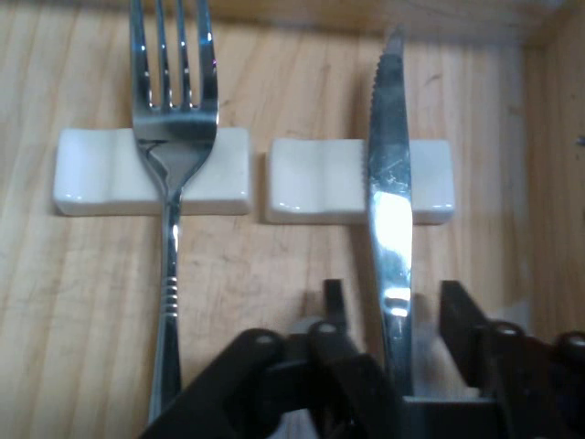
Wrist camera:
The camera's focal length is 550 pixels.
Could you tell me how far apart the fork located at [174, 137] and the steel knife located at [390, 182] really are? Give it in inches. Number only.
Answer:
3.3
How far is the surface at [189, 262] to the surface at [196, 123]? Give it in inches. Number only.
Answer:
2.2
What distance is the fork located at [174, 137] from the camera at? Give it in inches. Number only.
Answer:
8.2
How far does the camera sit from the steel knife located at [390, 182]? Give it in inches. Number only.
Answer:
8.5
